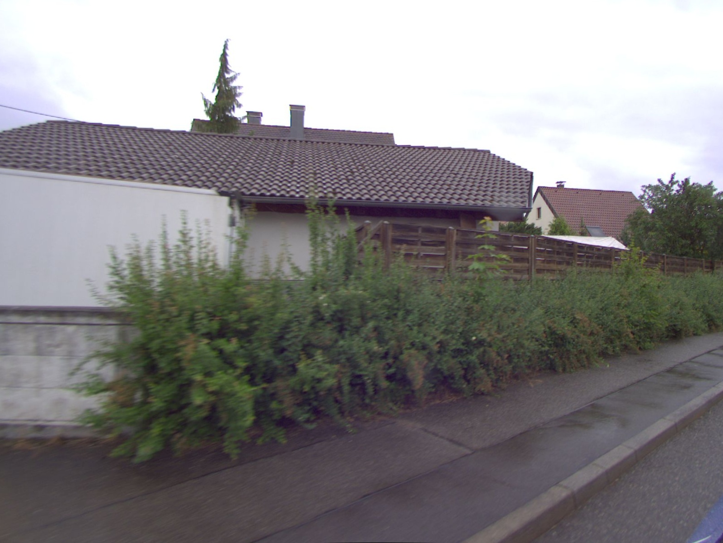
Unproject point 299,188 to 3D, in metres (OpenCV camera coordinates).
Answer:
(-1.02, -1.32, 7.42)

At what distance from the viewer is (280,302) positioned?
14.6ft

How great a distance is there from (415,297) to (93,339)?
296 cm

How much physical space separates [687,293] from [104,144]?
12.5 m

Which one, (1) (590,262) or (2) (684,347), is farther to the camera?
(1) (590,262)

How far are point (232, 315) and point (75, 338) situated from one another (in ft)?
4.23

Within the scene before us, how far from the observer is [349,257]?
522 cm

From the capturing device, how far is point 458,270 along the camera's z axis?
18.6ft

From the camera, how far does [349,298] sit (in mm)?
4156

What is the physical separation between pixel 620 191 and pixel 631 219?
2325cm

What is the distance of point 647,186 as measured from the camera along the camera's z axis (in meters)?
17.4

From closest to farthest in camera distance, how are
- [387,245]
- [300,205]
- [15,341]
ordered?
[15,341] → [387,245] → [300,205]

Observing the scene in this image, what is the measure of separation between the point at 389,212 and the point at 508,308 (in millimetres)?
2890

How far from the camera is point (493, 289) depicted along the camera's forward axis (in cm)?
563

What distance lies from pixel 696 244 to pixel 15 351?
18.7 meters

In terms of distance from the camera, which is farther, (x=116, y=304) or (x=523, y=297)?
(x=523, y=297)

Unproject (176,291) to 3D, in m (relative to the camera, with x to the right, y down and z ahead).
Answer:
(-1.48, 0.15, 3.66)

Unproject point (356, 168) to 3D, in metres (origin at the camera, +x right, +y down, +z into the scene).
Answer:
(-0.08, -2.03, 9.12)

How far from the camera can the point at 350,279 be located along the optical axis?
4.78m

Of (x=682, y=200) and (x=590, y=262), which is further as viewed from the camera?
(x=682, y=200)

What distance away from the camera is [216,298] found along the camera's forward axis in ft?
12.4

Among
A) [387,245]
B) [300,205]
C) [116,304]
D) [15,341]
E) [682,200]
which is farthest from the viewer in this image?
[682,200]

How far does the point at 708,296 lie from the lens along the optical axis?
34.0ft
